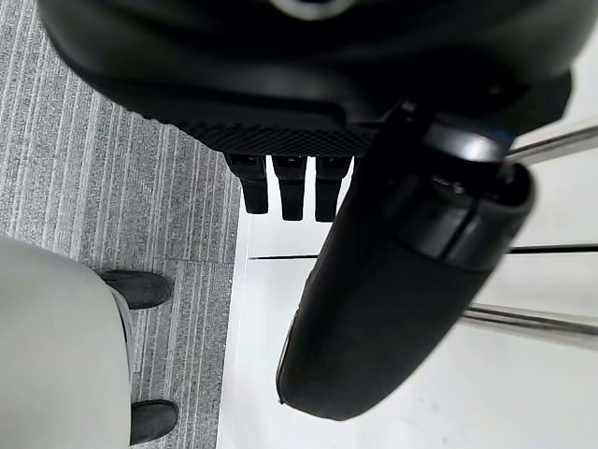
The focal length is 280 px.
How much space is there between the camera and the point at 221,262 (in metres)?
0.581

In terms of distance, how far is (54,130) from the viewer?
0.468 meters

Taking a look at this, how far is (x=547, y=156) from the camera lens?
0.356 feet

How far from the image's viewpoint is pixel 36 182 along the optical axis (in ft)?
1.494

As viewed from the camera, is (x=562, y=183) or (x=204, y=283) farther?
(x=204, y=283)

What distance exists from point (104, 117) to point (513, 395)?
26.02 inches

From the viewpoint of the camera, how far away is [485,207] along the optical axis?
0.039 metres

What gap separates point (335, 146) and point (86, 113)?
0.611m

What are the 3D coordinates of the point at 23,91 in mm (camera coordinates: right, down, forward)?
(-479, -243, 450)

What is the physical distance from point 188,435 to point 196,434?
0.051ft

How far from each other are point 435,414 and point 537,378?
59mm

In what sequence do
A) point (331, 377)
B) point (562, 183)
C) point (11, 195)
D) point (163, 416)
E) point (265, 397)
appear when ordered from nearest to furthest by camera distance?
1. point (331, 377)
2. point (562, 183)
3. point (265, 397)
4. point (11, 195)
5. point (163, 416)

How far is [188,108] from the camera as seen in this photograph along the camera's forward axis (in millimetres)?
53

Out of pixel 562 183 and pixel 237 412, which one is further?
pixel 237 412

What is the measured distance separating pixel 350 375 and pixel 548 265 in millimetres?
100

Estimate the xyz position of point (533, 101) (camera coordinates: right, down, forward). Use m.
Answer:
(0.038, -0.023, 0.048)

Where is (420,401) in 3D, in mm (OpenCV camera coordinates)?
(61, 92, 158)

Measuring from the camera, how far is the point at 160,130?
1.766ft

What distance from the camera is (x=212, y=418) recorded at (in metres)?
0.562

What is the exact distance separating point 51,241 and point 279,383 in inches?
22.68

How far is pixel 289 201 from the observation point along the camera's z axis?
0.166m

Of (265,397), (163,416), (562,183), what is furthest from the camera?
(163,416)
